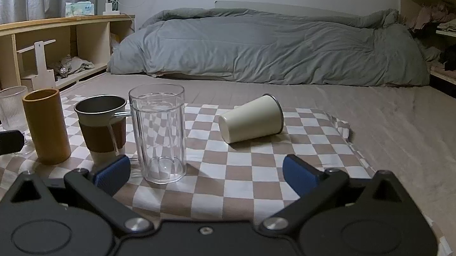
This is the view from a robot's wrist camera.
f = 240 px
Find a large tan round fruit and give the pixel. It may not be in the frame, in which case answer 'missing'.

missing

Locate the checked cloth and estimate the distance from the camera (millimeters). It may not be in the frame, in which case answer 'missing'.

x=235, y=182, 324 mm

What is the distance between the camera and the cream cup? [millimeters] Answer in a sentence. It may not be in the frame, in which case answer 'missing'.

Its depth is about 416 mm.

